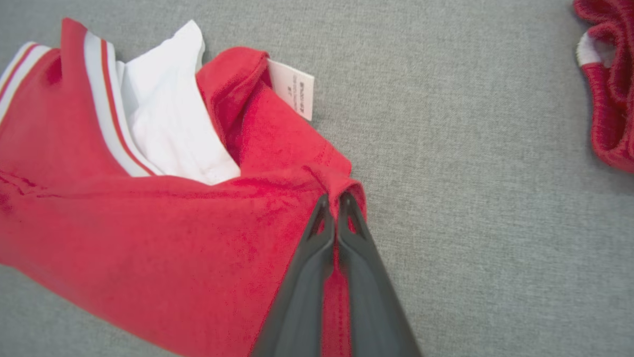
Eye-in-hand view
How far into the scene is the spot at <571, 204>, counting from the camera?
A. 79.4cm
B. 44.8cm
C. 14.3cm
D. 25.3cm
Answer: C. 14.3cm
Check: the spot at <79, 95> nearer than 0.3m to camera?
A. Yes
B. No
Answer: A. Yes
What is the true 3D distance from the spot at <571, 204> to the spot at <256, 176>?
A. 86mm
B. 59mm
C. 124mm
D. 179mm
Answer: D. 179mm
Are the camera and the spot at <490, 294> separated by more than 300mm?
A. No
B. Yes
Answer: A. No
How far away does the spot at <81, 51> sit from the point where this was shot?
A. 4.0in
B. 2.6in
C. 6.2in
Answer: C. 6.2in
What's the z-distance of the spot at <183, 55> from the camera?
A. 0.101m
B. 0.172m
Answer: B. 0.172m
